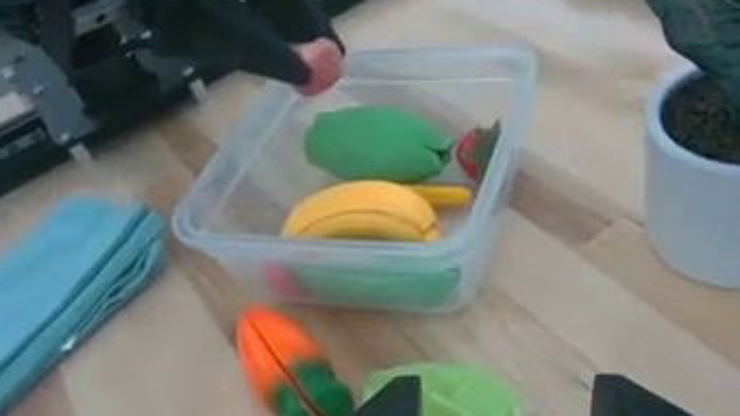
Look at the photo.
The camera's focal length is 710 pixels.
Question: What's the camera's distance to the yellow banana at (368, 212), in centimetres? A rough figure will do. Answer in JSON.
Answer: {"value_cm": 40}

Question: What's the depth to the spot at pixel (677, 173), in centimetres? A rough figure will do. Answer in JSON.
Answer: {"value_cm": 31}

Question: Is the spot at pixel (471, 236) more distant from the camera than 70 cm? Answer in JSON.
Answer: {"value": false}

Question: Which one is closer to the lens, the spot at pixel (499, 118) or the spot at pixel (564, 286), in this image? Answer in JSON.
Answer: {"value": "spot at pixel (564, 286)"}

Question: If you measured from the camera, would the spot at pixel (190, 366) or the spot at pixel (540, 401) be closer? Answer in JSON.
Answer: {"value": "spot at pixel (540, 401)"}

